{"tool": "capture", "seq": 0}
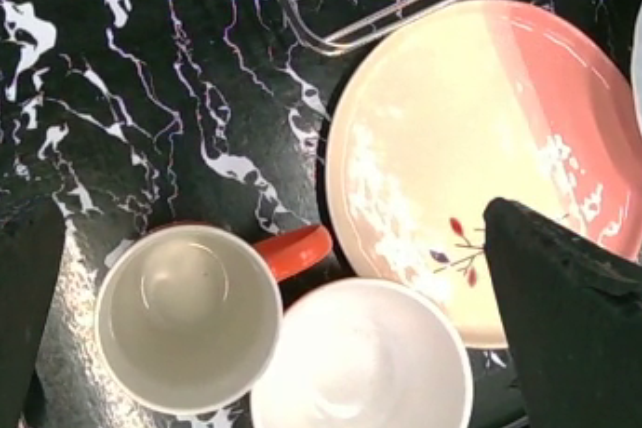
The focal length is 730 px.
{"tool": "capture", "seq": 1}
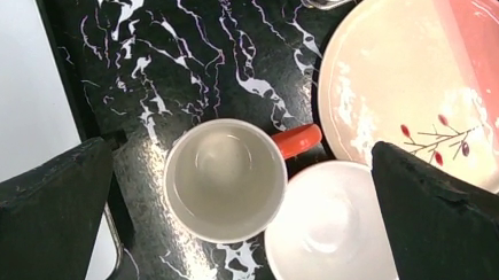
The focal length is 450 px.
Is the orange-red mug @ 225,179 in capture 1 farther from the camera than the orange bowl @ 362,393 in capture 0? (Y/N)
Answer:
N
